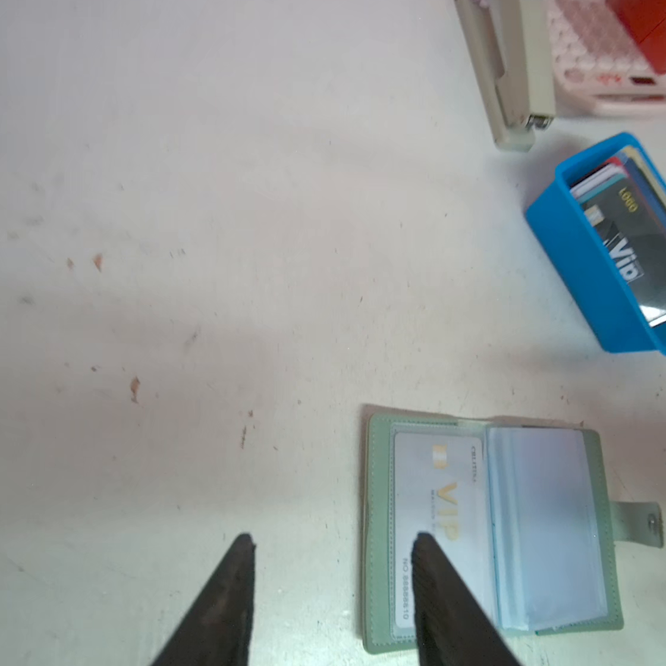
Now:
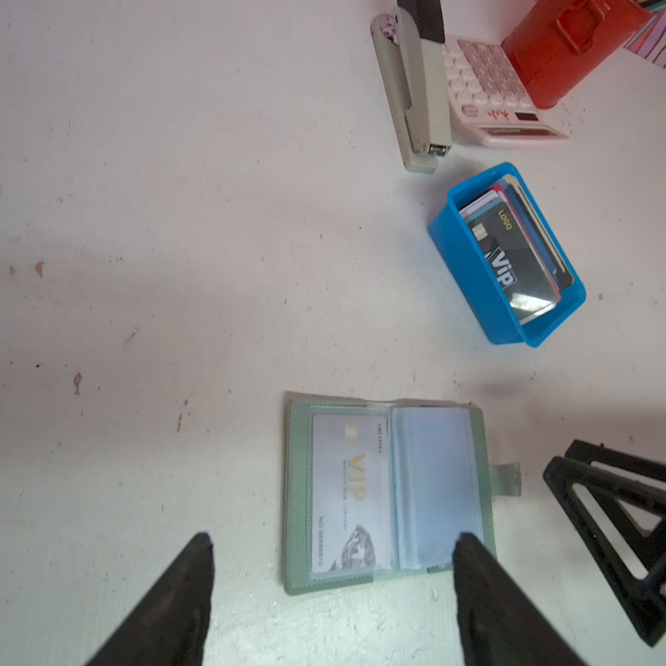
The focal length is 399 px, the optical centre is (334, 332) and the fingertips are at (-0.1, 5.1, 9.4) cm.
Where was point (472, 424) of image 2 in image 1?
[587, 450]
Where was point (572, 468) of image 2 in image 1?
out of view
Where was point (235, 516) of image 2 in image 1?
[305, 551]
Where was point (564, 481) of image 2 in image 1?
out of view
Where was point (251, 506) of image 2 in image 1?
[323, 539]
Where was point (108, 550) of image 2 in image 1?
[164, 584]
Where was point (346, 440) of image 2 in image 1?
[435, 465]
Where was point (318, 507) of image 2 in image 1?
[403, 545]
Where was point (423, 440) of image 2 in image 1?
[527, 468]
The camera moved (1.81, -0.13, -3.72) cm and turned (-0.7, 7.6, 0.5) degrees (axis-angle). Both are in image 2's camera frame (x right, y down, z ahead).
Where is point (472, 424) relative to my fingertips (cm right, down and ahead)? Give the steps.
In image 1: (587, 450)
Lens distortion: small
Corrected for the turn = (587, 450) rotated by (0.7, -7.6, -0.5) degrees = (518, 435)
Parallax in x = 518 - 472 = 46 px
Pixels from centre = 518 - 334 = 184 px
Depth = (focal length · move right - pixels from centre · move ahead) / parallax = (399 · 1.81 - 184 · (-3.72)) / 46 = (722.19 - (-684.48)) / 46 = 1406.67 / 46 = 30.6 cm
Right of the camera ≈ 10.6 cm
Down from the camera ≈ 6.6 cm
Offset = (right, down, depth) - fingertips = (10.6, 6.6, 30.6) - (-0.1, 5.1, 9.4) = (10.7, 1.5, 21.2) cm
If I closed now, would that point be between the fingertips? no
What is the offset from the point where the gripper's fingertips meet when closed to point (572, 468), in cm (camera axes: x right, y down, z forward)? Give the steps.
In image 1: out of view, so can't triangulate
Depth ≈ 21.8 cm
Right of the camera ≈ 13.0 cm
Down from the camera ≈ 6.9 cm
Offset = (right, down, depth) - fingertips = (13.0, 6.9, 21.8) - (-0.1, 5.1, 9.4) = (13.1, 1.8, 12.4) cm
If I closed now, would that point be between the fingertips? no
